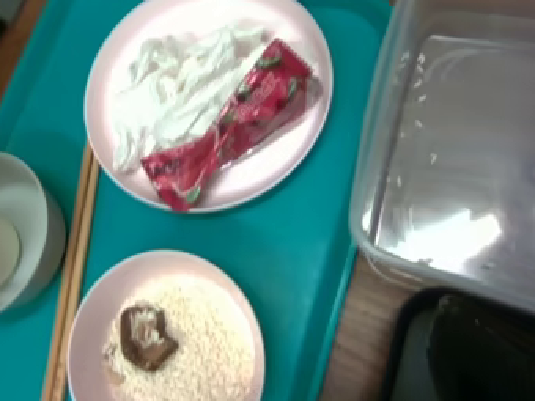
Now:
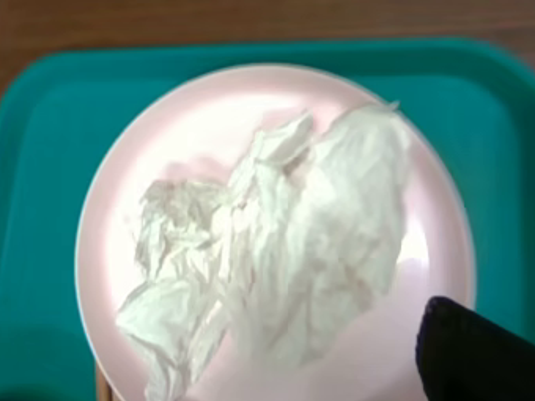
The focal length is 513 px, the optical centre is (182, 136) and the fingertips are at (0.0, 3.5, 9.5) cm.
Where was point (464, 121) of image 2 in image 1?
[354, 41]
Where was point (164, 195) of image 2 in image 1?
[156, 47]
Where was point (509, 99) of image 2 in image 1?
[379, 30]
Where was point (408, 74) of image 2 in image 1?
[329, 7]
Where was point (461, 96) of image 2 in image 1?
[354, 25]
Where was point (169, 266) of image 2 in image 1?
[149, 79]
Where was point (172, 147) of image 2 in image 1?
[168, 19]
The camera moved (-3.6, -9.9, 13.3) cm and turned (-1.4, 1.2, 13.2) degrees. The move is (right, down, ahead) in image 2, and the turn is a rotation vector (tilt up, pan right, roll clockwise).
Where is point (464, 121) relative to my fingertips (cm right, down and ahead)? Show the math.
Match in image 1: (354, 41)
Lens distortion: small
Without the rotation = (354, 41) rotated by (1.4, -1.2, -13.2) degrees = (316, -7)
Disparity in x = 316 - 464 = -148 px
Pixels from centre = 316 - 182 = 134 px
Depth = (focal length * move right - pixels from centre * move ahead) / disparity = (513 * (-3.6) - 134 * 13.3) / (-148) = (-1846.8 - 1782.2) / (-148) = -3629 / (-148) = 24.5 cm
Right of the camera = (x - centre x) * depth / focal length = (464 - 182) * 24.5 / 513 = 13.5 cm
Down from the camera = (y - centre y) * depth / focal length = (121 - 136) * 24.5 / 513 = -0.7 cm
From the fingertips = (right, down, depth) - fingertips = (13.5, -0.7, 24.5) - (0.0, 3.5, 9.5) = (13.5, -4.2, 15.0) cm
Between the fingers? no
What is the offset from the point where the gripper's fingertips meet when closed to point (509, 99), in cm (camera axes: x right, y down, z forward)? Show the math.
Match in image 1: (379, 30)
Lens distortion: small
Without the rotation = (379, 30) rotated by (1.4, -1.2, -13.2) degrees = (337, -23)
Disparity in x = 337 - 509 = -172 px
Pixels from centre = 337 - 182 = 155 px
Depth = (focal length * move right - pixels from centre * move ahead) / disparity = (513 * (-3.6) - 155 * 13.3) / (-172) = (-1846.8 - 2061.5) / (-172) = -3908.3 / (-172) = 22.7 cm
Right of the camera = (x - centre x) * depth / focal length = (509 - 182) * 22.7 / 513 = 14.5 cm
Down from the camera = (y - centre y) * depth / focal length = (99 - 136) * 22.7 / 513 = -1.6 cm
From the fingertips = (right, down, depth) - fingertips = (14.5, -1.6, 22.7) - (0.0, 3.5, 9.5) = (14.5, -5.1, 13.2) cm
Between the fingers? no
